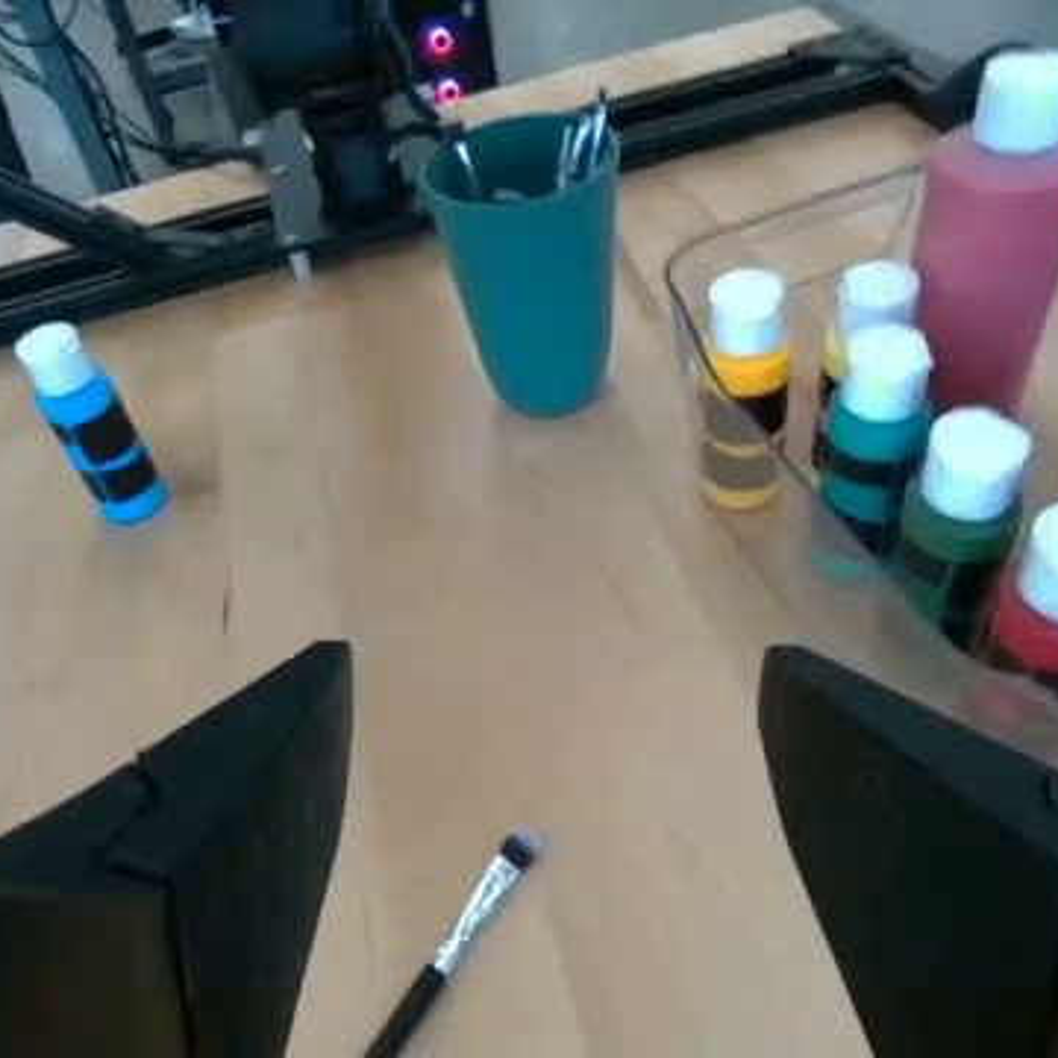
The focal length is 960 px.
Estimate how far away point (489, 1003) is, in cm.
29.1
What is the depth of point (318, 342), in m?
0.559
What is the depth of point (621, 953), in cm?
29.5
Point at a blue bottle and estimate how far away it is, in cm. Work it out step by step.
Pixel: (80, 407)
Edges: (35, 331), (149, 516)
Size in the image = sqrt((149 - 35)^2 + (516 - 331)^2) = 217 px
Physical size ≈ 10.3 cm
Distance from the camera = focal length * physical size / size in the image = 960 * 10.3 / 217 = 45.6 cm
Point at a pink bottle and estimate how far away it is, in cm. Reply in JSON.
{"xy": [1006, 166], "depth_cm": 30.6}
